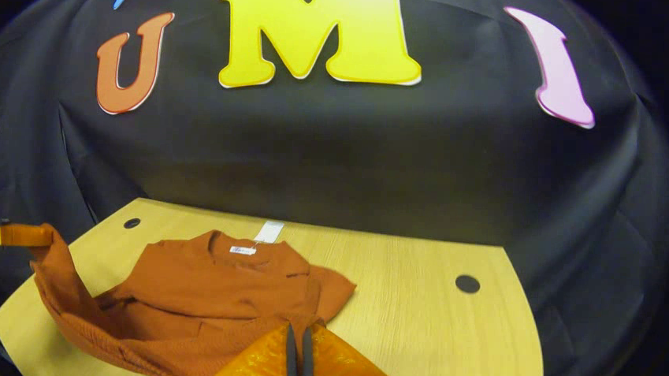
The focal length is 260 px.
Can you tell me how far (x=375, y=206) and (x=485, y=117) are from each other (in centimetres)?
28.9

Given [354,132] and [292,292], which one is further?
[354,132]

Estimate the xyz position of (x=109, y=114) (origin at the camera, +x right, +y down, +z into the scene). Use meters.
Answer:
(-0.582, -0.255, 0.449)

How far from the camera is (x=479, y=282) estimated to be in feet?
1.317

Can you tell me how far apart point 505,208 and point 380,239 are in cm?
29.0

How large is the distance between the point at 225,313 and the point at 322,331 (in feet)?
0.828

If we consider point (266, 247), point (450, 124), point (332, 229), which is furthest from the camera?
point (332, 229)

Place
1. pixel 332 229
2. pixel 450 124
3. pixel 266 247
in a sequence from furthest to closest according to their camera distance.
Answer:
pixel 332 229 > pixel 266 247 > pixel 450 124

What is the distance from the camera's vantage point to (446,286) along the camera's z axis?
1.305 ft

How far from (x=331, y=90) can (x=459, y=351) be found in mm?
493

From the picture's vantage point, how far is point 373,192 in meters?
0.481

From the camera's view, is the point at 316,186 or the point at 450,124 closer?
the point at 450,124

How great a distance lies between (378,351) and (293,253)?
0.813 ft

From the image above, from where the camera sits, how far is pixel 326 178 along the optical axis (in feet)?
1.564

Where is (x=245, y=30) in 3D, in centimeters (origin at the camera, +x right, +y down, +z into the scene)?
(-14.1, -32.8, 34.8)

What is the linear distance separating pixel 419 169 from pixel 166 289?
492 millimetres

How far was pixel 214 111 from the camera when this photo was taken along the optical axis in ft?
1.400

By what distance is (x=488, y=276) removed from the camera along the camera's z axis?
0.416m

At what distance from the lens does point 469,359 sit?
244mm

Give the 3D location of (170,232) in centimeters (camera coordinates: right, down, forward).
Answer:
(-38.2, 11.0, 49.3)

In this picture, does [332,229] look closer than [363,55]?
No

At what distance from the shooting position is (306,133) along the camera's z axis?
426mm

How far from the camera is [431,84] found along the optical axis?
0.352 metres
